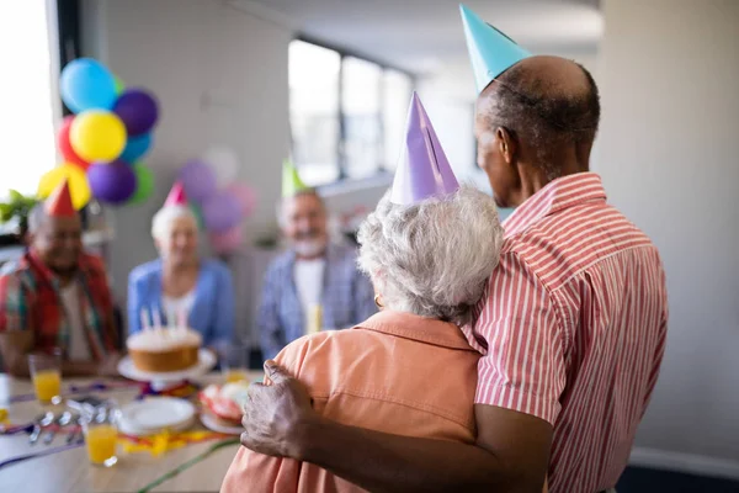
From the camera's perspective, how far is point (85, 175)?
111 inches

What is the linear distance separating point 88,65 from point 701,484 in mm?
3475

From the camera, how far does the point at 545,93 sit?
1028 millimetres

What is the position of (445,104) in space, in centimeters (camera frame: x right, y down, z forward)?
(162, -304, 1241)

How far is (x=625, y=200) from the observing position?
274cm

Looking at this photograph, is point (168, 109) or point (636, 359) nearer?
point (636, 359)

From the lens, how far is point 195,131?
4.26m

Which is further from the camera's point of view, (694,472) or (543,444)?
(694,472)

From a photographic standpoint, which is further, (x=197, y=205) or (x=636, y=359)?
(x=197, y=205)

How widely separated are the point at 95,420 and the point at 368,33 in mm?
6179

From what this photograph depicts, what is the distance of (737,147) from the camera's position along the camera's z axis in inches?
102

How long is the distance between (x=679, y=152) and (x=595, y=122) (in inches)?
74.0

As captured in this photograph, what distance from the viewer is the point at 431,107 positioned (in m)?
12.3

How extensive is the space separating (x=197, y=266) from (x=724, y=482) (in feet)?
8.80

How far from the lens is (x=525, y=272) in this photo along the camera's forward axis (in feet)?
2.89

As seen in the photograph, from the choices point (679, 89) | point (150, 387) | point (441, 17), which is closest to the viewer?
point (150, 387)

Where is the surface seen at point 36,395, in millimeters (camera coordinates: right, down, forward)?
(-1052, 469, 1833)

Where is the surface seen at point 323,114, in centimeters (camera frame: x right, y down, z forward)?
(-56, -159, 698)

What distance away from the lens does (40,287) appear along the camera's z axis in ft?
7.20

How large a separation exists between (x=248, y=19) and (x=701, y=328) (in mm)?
3998

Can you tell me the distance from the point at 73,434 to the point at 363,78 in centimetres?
758

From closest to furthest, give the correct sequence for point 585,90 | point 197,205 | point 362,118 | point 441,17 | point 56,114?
point 585,90 < point 56,114 < point 197,205 < point 441,17 < point 362,118

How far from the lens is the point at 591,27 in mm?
6441
